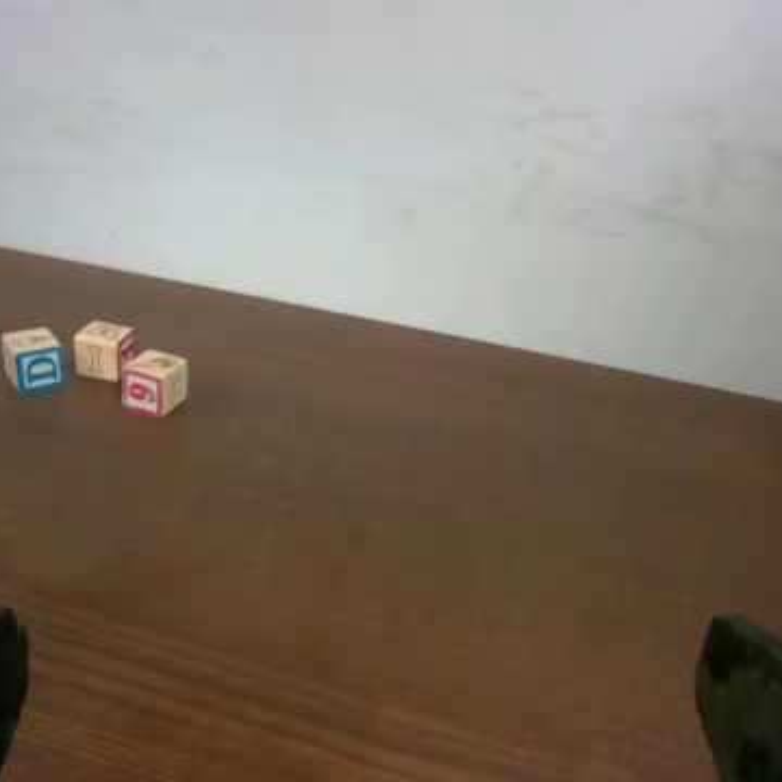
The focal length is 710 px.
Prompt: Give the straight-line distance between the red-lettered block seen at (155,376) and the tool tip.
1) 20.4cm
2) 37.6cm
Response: 2)

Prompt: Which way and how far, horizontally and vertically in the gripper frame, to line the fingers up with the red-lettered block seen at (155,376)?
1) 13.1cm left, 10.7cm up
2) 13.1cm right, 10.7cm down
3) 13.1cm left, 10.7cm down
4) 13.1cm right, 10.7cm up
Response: 3)

